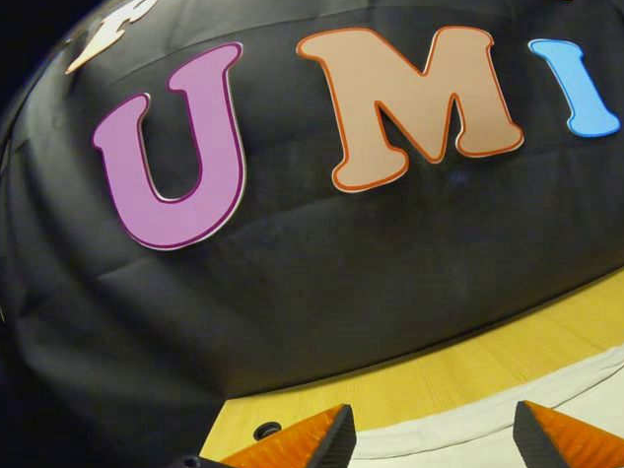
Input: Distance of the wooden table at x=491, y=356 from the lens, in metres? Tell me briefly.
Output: Along the camera's viewing axis, the wooden table at x=491, y=356 is 0.384 metres out.
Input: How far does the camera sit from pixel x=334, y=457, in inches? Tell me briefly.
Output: The estimated depth of pixel x=334, y=457 from the camera is 3.8 inches.
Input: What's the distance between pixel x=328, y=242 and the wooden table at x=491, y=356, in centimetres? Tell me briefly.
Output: As the crow flies, pixel x=328, y=242 to the wooden table at x=491, y=356 is 31.6 centimetres.
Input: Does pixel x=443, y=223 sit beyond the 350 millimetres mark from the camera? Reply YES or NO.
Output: YES
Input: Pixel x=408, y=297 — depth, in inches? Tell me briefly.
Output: Pixel x=408, y=297 has a depth from the camera of 18.5 inches.
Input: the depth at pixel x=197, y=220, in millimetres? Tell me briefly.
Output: The estimated depth of pixel x=197, y=220 from the camera is 452 millimetres.
